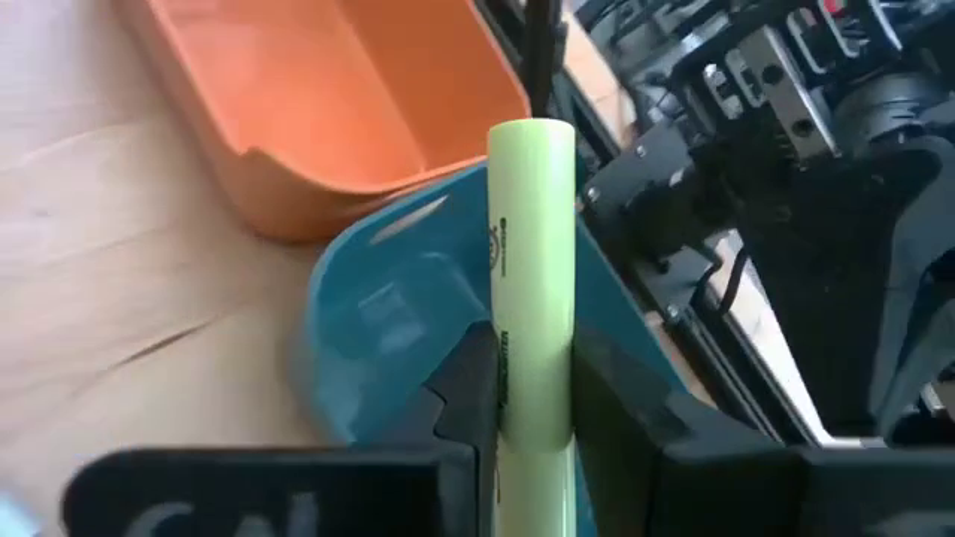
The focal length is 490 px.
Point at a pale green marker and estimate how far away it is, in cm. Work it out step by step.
Location: (531, 148)
Opposite edges: (496, 328), (572, 328)
Apparent span = 572 - 496 = 76 px
Real span ≈ 1.5 cm
Distance from the camera = focal length × real span / apparent span = 490 × 1.5 / 76 = 9.7 cm
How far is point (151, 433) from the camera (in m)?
0.18
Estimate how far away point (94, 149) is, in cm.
20.5
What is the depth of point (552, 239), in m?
0.09
